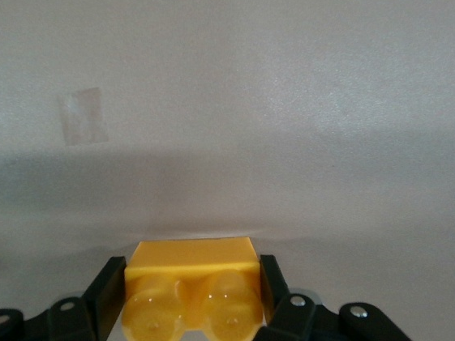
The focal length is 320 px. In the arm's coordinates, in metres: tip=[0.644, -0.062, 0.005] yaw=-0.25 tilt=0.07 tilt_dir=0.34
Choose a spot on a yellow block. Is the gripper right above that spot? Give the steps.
Yellow block: pixel (192, 292)
Where the gripper would land: (193, 268)
Error right in the picture ≈ -0.001 m
Error up in the picture ≈ -0.001 m
Picture right, in the arm's axes = (cos(yaw), sin(yaw)) = (cos(-0.25), sin(-0.25)) = (0.969, -0.247)
Picture up, in the arm's axes = (-sin(yaw), cos(yaw)) = (0.247, 0.969)
Move = error right × picture right + error up × picture up = -0.001 × (0.969, -0.247) + (-0.001) × (0.247, 0.969) = (-0.001, -0.001) m
New position = tip + move = (0.644, -0.062) + (-0.001, -0.001) = (0.643, -0.063) m
Distance to move = √((-0.001)² + (-0.001)²) = 0.001 m
Lined up (within 0.02 m)? 0.001 < 0.02, so yes
